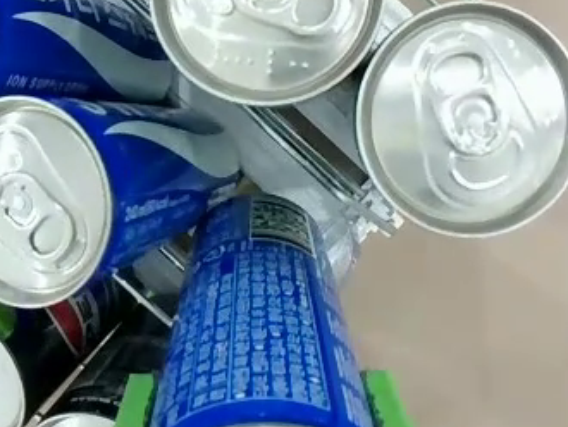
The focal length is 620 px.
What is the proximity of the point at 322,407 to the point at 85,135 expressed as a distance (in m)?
0.080

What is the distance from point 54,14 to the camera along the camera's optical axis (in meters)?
0.154

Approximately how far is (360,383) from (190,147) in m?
0.100

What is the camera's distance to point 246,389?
0.108m

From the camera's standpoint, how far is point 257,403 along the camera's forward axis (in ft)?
0.341

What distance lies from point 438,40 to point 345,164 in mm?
143

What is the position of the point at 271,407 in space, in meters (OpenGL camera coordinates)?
(-0.002, -0.033, -0.104)

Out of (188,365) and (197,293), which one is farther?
(197,293)

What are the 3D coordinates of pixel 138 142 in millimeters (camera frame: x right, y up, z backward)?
(-37, 18, -156)

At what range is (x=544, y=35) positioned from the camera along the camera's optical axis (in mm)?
124

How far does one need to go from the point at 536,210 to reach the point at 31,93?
5.05 inches

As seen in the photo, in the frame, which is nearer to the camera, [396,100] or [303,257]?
[396,100]

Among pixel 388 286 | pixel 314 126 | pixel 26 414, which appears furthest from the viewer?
pixel 388 286

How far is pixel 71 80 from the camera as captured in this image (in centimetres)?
16.5

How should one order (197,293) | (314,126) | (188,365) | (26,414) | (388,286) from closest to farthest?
(188,365) < (197,293) < (26,414) < (314,126) < (388,286)

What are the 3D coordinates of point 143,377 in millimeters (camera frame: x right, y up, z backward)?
(-32, -38, -136)

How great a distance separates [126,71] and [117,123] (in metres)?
0.050

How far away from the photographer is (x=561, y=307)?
282 millimetres

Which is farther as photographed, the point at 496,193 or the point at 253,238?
the point at 253,238

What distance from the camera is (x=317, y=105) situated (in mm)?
264

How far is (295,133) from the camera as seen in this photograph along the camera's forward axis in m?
0.268

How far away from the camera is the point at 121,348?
0.710 ft

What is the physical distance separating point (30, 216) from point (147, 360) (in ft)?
0.281
